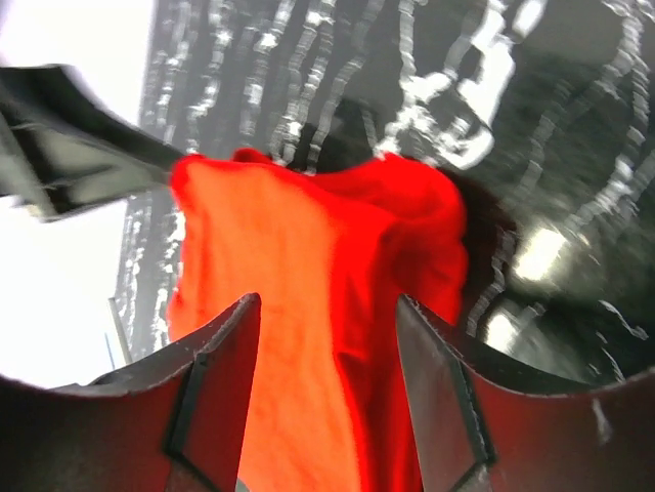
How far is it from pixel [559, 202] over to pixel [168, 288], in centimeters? approx. 44.0 centimeters
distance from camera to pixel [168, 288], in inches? approx. 18.8 inches
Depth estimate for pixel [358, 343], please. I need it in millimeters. approx. 154 millimeters
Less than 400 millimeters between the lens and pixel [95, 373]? no
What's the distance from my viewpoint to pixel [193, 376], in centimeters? approx. 8.0 centimeters
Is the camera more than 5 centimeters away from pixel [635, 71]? yes
